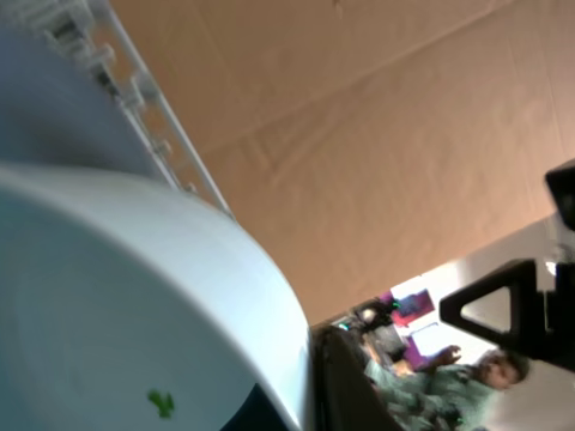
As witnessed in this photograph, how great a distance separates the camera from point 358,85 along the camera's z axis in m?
0.647

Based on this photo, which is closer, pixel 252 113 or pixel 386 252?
pixel 252 113

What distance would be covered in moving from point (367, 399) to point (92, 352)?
0.102m

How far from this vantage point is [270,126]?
0.671 metres

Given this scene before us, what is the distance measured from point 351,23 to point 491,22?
0.762 ft

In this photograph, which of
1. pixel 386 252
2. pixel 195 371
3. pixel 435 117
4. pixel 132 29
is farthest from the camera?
pixel 386 252

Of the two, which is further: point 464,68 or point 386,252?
point 386,252

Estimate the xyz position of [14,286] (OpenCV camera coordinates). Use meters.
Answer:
(-0.080, 0.021, 0.120)

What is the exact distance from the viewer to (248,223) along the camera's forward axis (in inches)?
28.87

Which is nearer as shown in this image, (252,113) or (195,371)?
(195,371)

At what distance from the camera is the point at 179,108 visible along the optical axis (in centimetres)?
65.7

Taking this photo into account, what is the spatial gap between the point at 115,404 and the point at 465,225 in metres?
0.734

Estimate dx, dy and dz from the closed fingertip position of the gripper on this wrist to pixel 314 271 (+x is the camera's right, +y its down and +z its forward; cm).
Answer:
(4.9, 7.7, 67.7)

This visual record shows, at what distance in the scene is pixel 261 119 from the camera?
2.186 ft

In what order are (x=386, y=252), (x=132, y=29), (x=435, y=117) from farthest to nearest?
(x=386, y=252)
(x=435, y=117)
(x=132, y=29)

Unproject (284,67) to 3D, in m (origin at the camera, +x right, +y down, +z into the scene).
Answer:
(-0.004, -0.241, 0.635)

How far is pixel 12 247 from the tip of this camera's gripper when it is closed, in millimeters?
89

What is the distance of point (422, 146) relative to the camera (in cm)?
68.3

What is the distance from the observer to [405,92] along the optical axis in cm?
65.0

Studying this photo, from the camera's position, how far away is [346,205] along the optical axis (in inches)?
28.46

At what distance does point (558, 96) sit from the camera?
0.648 metres

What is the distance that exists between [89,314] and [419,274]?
74.1 centimetres

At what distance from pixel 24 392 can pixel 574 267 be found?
28.4cm

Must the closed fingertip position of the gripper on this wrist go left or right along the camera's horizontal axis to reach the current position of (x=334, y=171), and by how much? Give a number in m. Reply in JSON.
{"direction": "right", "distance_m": 0.080}

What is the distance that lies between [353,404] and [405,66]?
2.182 ft

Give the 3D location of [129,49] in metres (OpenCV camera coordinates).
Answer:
(-0.179, -0.190, 0.457)

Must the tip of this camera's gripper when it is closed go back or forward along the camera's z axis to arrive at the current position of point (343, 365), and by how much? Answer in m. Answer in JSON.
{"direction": "back", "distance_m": 0.021}
